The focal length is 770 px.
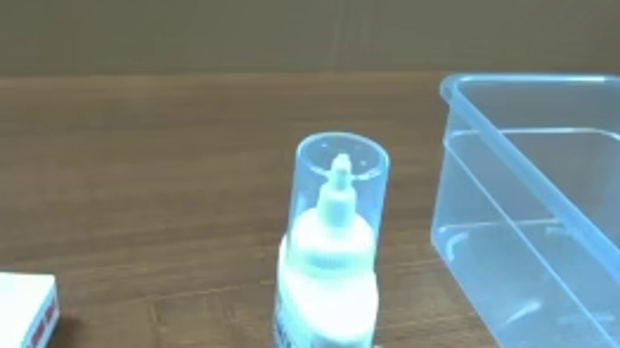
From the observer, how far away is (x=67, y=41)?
1.950 feet

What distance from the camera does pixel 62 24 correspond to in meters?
0.59

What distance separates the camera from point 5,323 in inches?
12.52

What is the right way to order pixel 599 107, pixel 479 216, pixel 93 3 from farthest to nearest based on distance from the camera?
pixel 93 3
pixel 599 107
pixel 479 216

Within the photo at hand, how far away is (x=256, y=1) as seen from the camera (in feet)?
2.05

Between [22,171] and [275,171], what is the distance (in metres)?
0.16

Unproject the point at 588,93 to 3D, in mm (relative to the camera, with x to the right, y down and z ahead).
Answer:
(160, -46, 438)

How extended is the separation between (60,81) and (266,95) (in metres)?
0.16

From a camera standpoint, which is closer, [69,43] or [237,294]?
[237,294]

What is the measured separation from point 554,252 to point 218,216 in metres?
0.20

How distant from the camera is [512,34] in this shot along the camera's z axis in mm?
718

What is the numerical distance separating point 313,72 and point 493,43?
177 mm

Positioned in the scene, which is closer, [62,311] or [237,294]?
[62,311]

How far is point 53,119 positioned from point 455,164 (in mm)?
292

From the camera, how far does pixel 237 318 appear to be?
37.9cm

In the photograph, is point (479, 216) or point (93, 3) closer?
point (479, 216)

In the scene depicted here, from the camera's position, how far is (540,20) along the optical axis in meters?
0.72

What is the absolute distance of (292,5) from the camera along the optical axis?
63.6 centimetres

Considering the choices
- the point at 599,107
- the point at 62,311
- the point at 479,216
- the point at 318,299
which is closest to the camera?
the point at 318,299

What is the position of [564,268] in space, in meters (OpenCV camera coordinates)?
(0.106, 0.039, 0.319)

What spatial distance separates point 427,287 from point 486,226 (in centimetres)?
5.2

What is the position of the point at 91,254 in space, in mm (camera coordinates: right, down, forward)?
(-116, 43, 410)

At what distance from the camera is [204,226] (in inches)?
17.58
